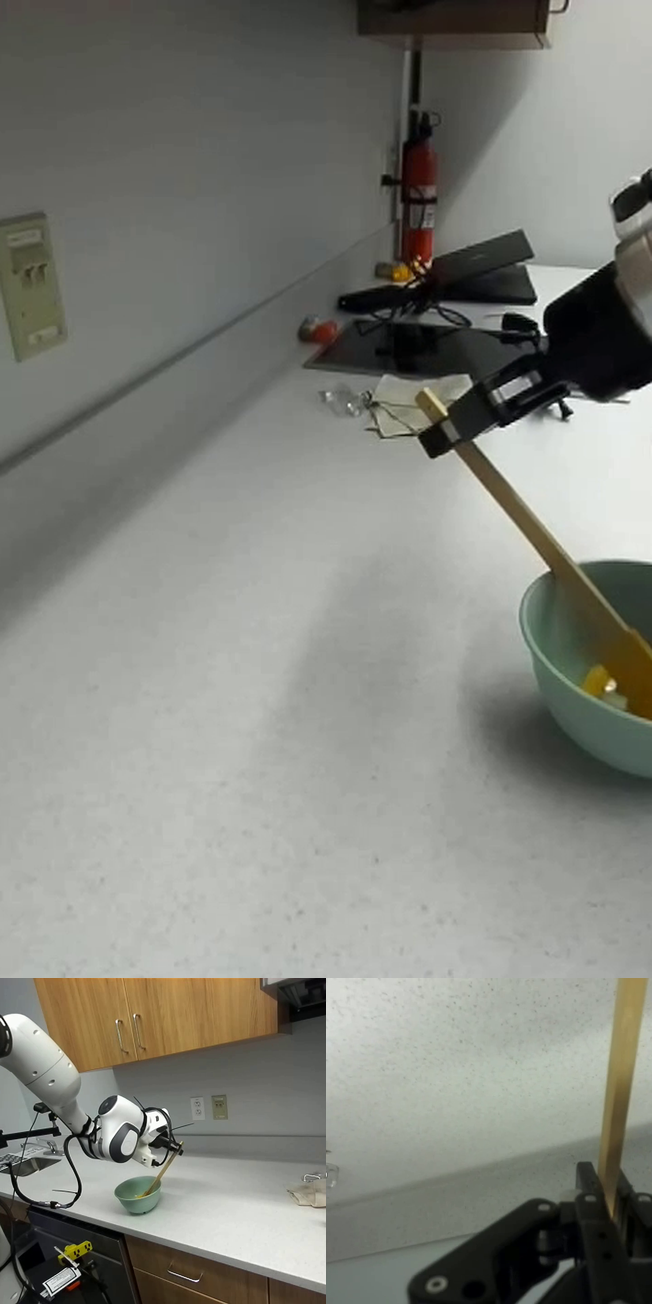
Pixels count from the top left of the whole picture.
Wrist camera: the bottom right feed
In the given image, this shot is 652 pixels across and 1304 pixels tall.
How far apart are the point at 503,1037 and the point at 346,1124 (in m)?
0.214

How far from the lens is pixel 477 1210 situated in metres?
0.556

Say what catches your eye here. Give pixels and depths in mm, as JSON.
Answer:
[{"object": "spatula", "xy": [622, 1069], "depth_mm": 118}]

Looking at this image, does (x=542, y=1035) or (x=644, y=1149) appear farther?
(x=644, y=1149)

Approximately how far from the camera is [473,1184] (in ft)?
1.882

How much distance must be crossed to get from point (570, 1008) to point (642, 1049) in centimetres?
10.0

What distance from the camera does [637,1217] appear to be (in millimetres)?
110

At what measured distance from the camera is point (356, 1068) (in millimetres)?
310

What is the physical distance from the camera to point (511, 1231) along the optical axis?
4.19 inches

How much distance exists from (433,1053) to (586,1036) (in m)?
0.135

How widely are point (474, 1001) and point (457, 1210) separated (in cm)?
39.3

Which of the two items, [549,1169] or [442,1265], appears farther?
[549,1169]

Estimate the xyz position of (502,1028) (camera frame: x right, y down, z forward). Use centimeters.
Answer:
(1.1, -9.3, 27.5)

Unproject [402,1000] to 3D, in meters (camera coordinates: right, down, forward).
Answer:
(-0.061, -0.100, 0.248)

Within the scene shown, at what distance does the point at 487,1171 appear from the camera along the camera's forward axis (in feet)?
1.834

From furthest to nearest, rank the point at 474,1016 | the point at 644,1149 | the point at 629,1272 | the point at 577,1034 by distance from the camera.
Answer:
the point at 644,1149
the point at 577,1034
the point at 474,1016
the point at 629,1272

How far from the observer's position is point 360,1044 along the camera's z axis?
28.4 centimetres

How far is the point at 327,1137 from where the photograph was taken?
42.0 centimetres
